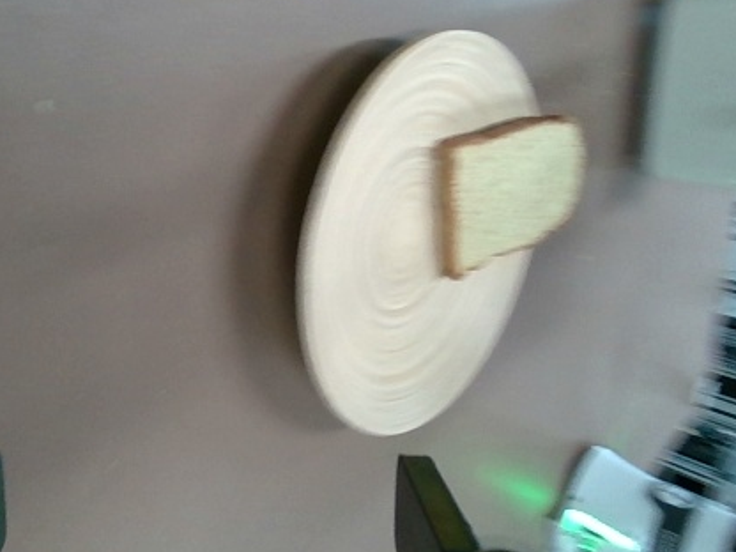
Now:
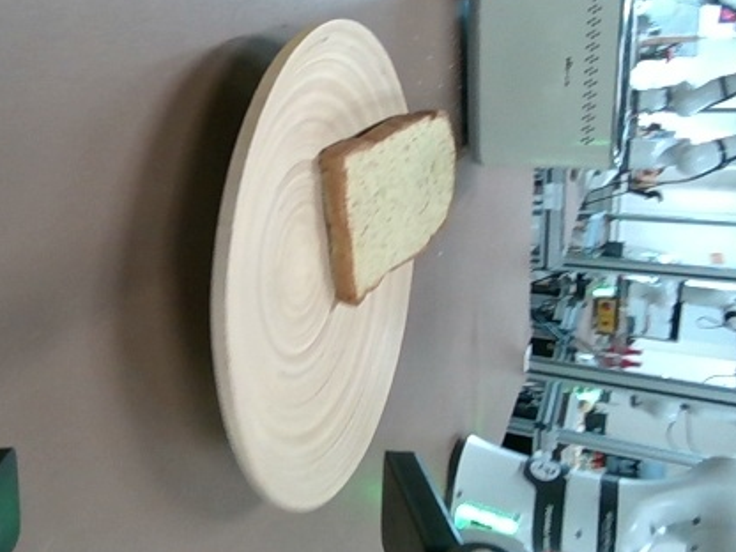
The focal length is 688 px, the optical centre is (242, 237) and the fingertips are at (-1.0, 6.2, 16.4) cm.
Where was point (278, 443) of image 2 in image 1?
[357, 376]
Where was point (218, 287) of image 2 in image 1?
[307, 234]
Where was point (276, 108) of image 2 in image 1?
[387, 101]
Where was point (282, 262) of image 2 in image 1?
[385, 229]
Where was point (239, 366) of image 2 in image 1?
[324, 304]
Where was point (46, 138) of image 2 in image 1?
[195, 109]
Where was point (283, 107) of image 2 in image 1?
[396, 100]
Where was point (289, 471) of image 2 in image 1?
[364, 401]
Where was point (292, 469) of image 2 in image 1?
[368, 400]
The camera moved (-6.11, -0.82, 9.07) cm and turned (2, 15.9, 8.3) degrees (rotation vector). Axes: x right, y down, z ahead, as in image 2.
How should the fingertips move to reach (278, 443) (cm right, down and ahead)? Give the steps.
Same point in image 1: (357, 376)
Lens distortion: small
With the camera's turn undone = (357, 376) rotated by (-2, -15.9, -8.3) degrees = (186, 395)
Shift in x = 186 − 278 = -92 px
Pixels from centre = 186 − 242 = -56 px
Depth = (focal length × move right − pixels from centre × move ahead) ÷ shift = (688 × (-6.11) − (-56) × 9.07) ÷ (-92) = (-4203.68 − (-507.92)) ÷ (-92) = -3695.76 ÷ (-92) = 40.2 cm
Right of the camera = (x − centre x) × depth ÷ focal length = (278 − 242) × 40.2 ÷ 688 = 2.1 cm
Down from the camera = (y − centre y) × depth ÷ focal length = (443 − 237) × 40.2 ÷ 688 = 12.0 cm
From the fingertips = (right, down, depth) − fingertips = (2.1, 12.0, 40.2) − (-1.0, 6.2, 16.4) = (3.1, 5.8, 23.8) cm
Is that point where the fingertips would close? no
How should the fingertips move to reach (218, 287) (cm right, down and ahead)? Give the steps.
Same point in image 1: (307, 234)
Lens distortion: small
With the camera's turn undone = (307, 234) rotated by (-2, -15.9, -8.3) degrees = (116, 263)
Shift in x = 116 − 218 = -102 px
Pixels from centre = 116 − 242 = -126 px
Depth = (focal length × move right − pixels from centre × move ahead) ÷ shift = (688 × (-6.11) − (-126) × 9.07) ÷ (-102) = (-4203.68 − (-1142.82)) ÷ (-102) = -3060.86 ÷ (-102) = 30.0 cm
Right of the camera = (x − centre x) × depth ÷ focal length = (218 − 242) × 30.0 ÷ 688 = -1.0 cm
Down from the camera = (y − centre y) × depth ÷ focal length = (287 − 237) × 30.0 ÷ 688 = 2.2 cm
From the fingertips = (right, down, depth) − fingertips = (-1.0, 2.2, 30.0) − (-1.0, 6.2, 16.4) = (0.0, -4.0, 13.6) cm
Is that point where the fingertips would close? no
